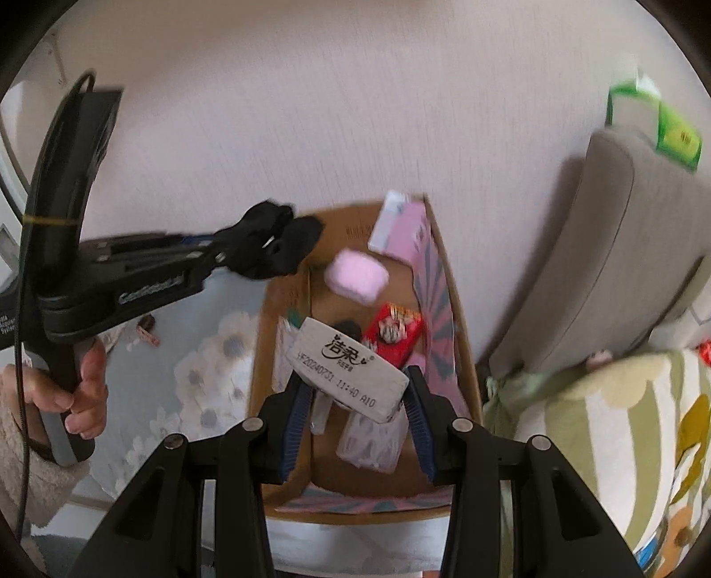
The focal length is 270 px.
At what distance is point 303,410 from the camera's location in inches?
3.73

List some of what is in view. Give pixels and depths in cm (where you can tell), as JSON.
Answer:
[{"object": "open box", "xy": [458, 311], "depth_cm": 20.3}, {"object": "white tissue pack", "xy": [347, 369], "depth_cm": 10.1}, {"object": "pale blue floral mat", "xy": [209, 356], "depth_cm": 33.3}, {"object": "red packet", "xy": [396, 334], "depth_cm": 28.3}, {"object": "green striped blanket", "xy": [600, 427]}, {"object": "grey cushion", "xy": [622, 249]}]

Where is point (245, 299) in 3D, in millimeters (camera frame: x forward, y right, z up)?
(384, -161, 1)

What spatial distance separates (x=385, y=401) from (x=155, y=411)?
36.7 cm

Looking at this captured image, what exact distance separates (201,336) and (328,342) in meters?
0.33

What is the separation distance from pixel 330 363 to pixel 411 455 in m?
0.18

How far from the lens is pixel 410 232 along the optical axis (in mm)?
302

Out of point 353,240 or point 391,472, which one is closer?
point 391,472

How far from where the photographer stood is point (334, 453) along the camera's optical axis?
0.23 meters

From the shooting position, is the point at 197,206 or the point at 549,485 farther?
the point at 197,206

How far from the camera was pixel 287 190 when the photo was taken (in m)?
0.30

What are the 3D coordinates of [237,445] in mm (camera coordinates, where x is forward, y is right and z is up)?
(65, -33, -42)

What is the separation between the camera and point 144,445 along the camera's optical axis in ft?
0.83

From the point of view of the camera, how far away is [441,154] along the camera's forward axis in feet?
0.82

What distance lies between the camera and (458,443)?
7.0 centimetres

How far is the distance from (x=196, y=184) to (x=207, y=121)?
93mm

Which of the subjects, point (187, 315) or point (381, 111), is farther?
point (187, 315)

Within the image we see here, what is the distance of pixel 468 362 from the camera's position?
0.17 meters
